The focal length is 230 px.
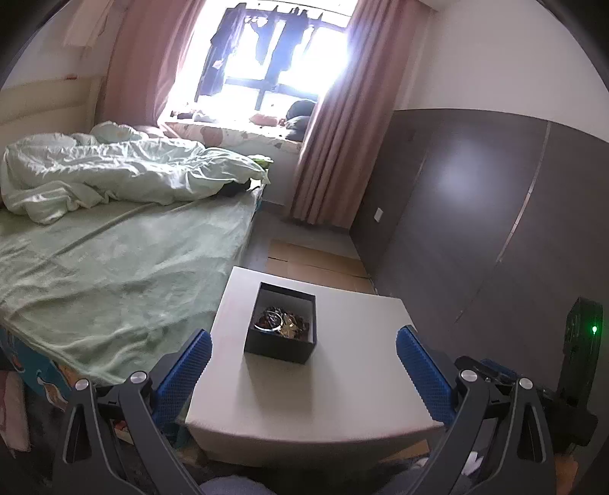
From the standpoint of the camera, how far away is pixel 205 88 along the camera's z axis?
1.67m

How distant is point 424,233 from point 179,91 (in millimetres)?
2614

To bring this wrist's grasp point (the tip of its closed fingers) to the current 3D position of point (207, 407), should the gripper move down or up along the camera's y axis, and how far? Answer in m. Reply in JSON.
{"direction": "down", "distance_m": 0.159}

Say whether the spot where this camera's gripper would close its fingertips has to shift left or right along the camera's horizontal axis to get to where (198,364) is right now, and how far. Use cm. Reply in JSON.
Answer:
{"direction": "left", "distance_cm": 5.0}

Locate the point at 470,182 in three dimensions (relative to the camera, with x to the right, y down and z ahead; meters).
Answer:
(0.697, -0.330, 0.766)

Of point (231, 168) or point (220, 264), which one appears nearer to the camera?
point (220, 264)

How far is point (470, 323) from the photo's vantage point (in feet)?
2.18

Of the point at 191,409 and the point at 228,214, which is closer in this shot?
the point at 191,409

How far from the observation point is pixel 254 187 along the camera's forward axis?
108.7cm

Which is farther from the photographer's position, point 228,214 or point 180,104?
point 180,104

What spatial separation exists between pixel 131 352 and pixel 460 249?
1053 millimetres

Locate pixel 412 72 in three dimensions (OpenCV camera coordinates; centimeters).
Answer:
(87.2, -153.0, 128.6)

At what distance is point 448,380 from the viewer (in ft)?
0.22

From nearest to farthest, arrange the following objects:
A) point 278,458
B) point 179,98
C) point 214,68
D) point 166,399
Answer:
point 166,399, point 278,458, point 214,68, point 179,98

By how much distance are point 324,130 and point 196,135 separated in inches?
40.72

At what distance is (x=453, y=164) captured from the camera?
0.88m

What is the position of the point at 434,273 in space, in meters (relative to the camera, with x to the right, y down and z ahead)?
(0.578, 0.059, 0.930)

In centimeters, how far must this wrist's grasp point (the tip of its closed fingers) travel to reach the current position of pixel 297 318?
29.1

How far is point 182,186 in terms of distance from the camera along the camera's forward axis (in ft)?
2.32

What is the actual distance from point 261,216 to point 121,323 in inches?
65.59

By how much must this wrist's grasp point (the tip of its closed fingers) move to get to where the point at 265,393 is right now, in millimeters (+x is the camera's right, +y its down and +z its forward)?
(-56, 156, 165)

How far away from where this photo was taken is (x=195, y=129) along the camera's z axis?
5.135 ft

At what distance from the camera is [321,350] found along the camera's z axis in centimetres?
39.6

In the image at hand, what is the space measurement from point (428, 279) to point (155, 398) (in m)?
1.09

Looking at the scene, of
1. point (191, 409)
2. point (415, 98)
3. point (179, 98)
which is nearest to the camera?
point (191, 409)

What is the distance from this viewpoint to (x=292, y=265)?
4.692ft

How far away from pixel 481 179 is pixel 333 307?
2.621 feet
